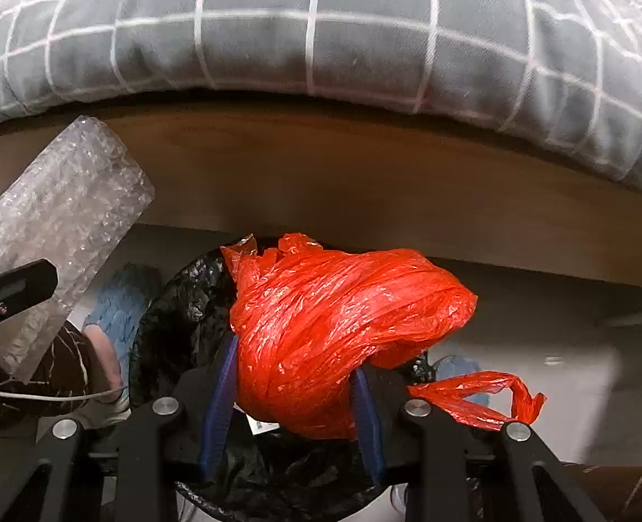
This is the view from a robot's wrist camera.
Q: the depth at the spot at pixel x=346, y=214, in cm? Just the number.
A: 27.5
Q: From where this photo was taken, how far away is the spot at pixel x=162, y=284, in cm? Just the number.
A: 56.0
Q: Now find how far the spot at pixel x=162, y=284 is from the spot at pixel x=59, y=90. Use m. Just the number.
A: 0.471
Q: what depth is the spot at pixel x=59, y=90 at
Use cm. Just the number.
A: 13.1
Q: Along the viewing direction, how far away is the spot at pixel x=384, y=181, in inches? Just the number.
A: 8.9
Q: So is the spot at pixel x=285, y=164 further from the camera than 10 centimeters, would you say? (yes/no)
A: Yes.
